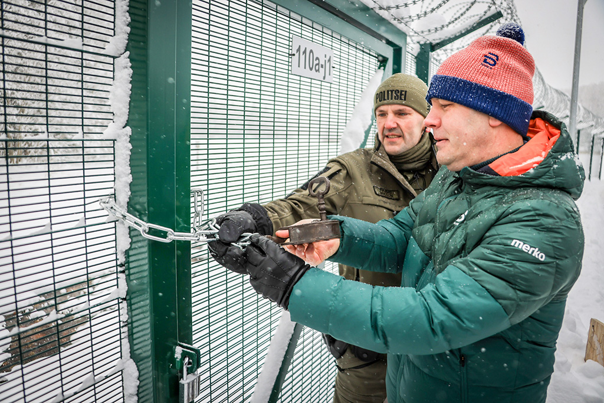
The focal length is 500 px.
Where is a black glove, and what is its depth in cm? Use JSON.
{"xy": [273, 269], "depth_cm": 106.2}
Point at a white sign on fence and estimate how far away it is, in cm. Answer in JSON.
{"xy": [311, 59], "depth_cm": 187.2}
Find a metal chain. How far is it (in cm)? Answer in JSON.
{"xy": [171, 234], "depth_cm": 119.9}
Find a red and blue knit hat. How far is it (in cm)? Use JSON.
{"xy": [491, 78], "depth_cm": 122.6}
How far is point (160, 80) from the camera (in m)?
1.26
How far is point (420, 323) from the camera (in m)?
0.98
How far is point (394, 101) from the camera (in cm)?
187.8
